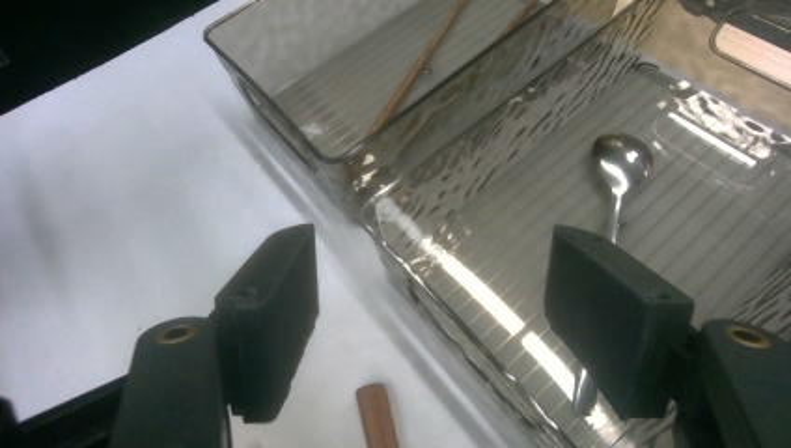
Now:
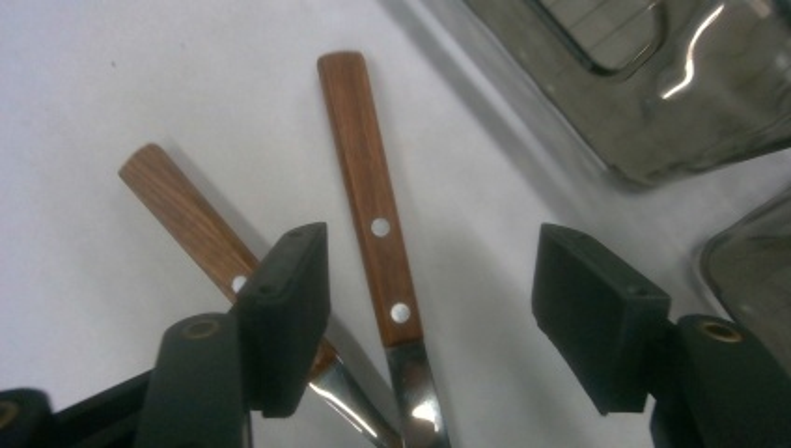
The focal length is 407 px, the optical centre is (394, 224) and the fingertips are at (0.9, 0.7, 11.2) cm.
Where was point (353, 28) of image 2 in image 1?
[379, 361]
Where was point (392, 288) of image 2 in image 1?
out of view
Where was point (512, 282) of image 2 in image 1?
out of view
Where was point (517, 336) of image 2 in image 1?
out of view
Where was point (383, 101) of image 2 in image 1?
[399, 415]
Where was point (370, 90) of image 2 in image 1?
[390, 413]
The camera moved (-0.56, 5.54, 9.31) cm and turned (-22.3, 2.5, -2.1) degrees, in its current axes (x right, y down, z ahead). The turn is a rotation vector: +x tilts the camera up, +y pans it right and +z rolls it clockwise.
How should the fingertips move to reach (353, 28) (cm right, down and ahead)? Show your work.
Match in image 1: (379, 361)
Lens distortion: small
With the camera's turn undone = (379, 361) rotated by (22.3, -2.5, 2.1) degrees = (360, 197)
Shift in y = 197 - 28 = 169 px
Pixels from centre = 197 - 224 = -27 px
Depth = (focal length * move down - pixels from centre * move ahead) / shift = (407 * 5.54 - (-27) * 9.31) / 169 = (2254.78 - (-251.37)) / 169 = 2506.15 / 169 = 14.8 cm
Right of the camera = (x - centre x) * depth / focal length = (353 - 394) * 14.8 / 407 = -1.5 cm
Down from the camera = (y - centre y) * depth / focal length = (28 - 224) * 14.8 / 407 = -7.1 cm
Offset = (right, down, depth) - fingertips = (-1.5, -7.1, 14.8) - (0.9, 0.7, 11.2) = (-2.4, -7.8, 3.6) cm
Would the fingertips close on that exact spot? no
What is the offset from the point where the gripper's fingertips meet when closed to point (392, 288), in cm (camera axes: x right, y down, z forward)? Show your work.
Match in image 1: out of view, so can't triangulate
Depth by eye ≈ 12.7 cm
Right of the camera = (x - centre x) * depth / focal length = (392 - 394) * 12.7 / 407 = -0.1 cm
Down from the camera = (y - centre y) * depth / focal length = (288 - 224) * 12.7 / 407 = 2.0 cm
Offset = (right, down, depth) - fingertips = (-0.1, 2.0, 12.7) - (0.9, 0.7, 11.2) = (-1.0, 1.3, 1.5) cm
Would the fingertips close on that exact spot? maybe
